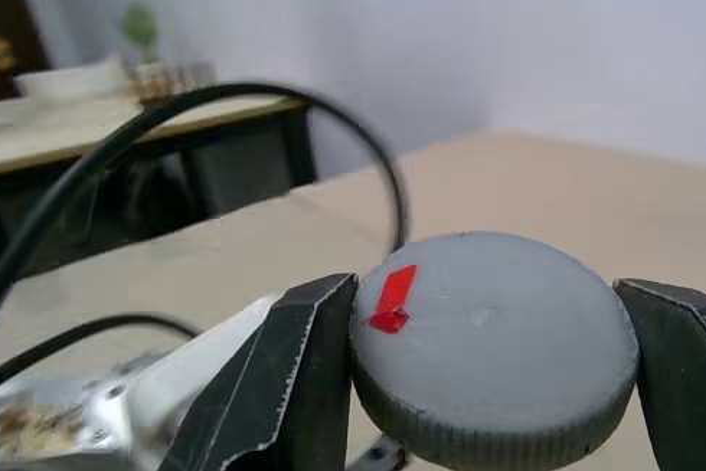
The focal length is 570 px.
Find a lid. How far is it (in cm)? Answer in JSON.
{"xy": [492, 346], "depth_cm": 8.8}
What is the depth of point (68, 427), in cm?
21.6
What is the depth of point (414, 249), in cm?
11.0
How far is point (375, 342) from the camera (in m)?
0.090
